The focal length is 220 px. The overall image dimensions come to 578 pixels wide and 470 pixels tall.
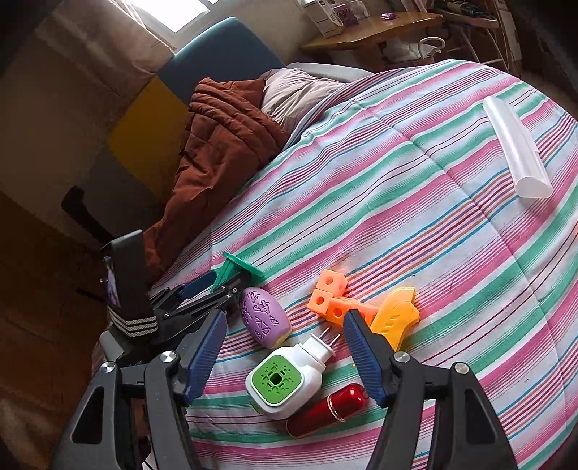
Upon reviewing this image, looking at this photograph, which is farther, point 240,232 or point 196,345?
point 240,232

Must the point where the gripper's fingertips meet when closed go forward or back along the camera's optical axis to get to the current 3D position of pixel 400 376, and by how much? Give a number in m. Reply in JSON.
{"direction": "back", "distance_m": 0.066}

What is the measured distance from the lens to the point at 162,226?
0.37 m

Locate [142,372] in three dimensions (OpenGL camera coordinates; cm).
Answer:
(-5.6, -4.7, -6.5)

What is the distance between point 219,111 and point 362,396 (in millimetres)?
491

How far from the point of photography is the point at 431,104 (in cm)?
21.4

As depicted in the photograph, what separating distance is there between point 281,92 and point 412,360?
0.54 m

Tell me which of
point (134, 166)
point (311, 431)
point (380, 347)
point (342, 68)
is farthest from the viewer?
point (134, 166)

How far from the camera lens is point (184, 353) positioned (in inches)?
3.06

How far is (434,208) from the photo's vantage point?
0.571ft

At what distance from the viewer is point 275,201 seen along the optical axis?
0.30 m

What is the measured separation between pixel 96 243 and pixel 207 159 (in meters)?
1.40

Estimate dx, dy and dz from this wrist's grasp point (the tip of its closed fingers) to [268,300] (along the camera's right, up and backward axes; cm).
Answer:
(-1.7, -1.2, -9.1)

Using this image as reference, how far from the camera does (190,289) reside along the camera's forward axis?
9.91 inches

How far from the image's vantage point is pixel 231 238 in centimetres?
33.0

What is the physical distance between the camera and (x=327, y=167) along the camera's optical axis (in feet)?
0.88

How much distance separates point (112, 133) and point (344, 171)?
37.86 inches

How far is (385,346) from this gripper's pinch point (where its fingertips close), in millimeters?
64

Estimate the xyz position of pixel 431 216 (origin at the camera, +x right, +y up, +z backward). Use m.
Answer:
(0.139, 0.033, -0.174)

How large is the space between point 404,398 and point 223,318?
0.10m

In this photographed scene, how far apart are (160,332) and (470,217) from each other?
28.6 cm

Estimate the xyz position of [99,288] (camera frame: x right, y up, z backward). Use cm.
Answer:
(-121.6, -23.9, -107.1)

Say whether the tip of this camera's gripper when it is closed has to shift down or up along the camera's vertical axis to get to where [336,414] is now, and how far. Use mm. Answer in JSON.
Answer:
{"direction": "down", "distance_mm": 83}

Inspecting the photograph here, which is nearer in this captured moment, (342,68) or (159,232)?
(159,232)

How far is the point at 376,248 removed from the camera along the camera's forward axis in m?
0.20

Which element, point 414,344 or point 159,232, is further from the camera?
point 159,232

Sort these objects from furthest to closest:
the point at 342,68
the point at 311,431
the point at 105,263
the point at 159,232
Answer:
1. the point at 342,68
2. the point at 159,232
3. the point at 105,263
4. the point at 311,431
